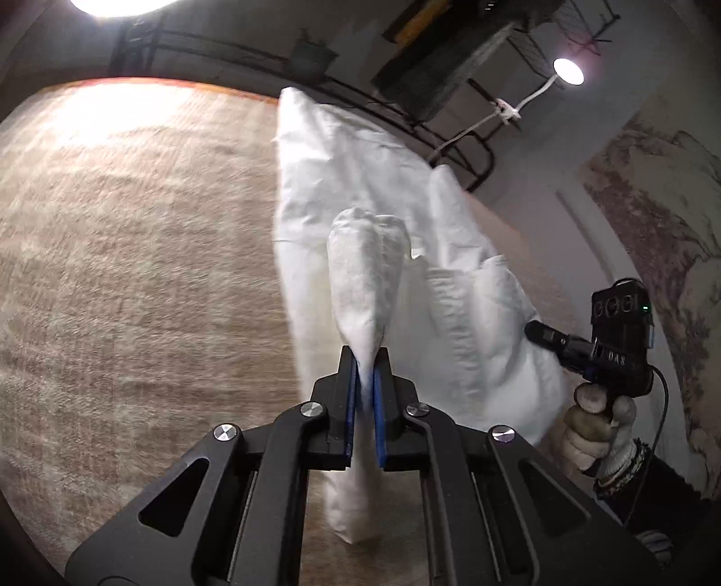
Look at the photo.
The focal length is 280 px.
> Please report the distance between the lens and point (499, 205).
about 1358 millimeters
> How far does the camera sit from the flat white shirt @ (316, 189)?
about 203 millimeters
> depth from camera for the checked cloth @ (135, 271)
about 118 millimeters
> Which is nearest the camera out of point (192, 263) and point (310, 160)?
point (192, 263)
